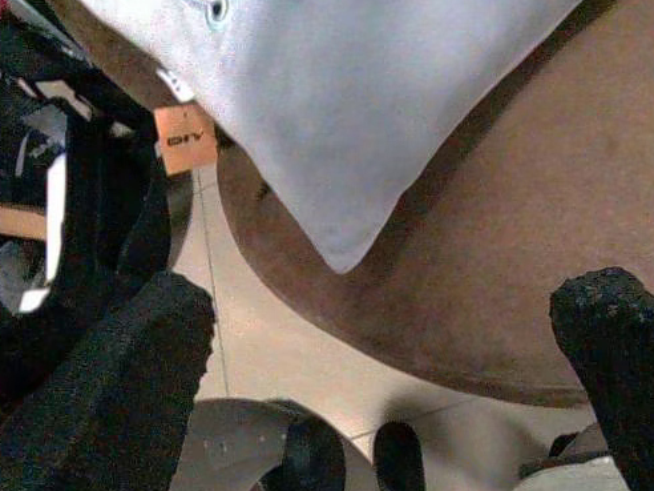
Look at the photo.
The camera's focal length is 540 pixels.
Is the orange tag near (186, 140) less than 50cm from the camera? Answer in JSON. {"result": true}
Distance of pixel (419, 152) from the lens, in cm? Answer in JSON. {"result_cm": 34.3}
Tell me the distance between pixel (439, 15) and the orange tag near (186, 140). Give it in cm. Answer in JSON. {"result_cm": 20.6}
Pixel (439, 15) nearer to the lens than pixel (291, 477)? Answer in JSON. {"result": true}
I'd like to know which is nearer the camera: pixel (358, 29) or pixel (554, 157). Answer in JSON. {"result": "pixel (358, 29)"}
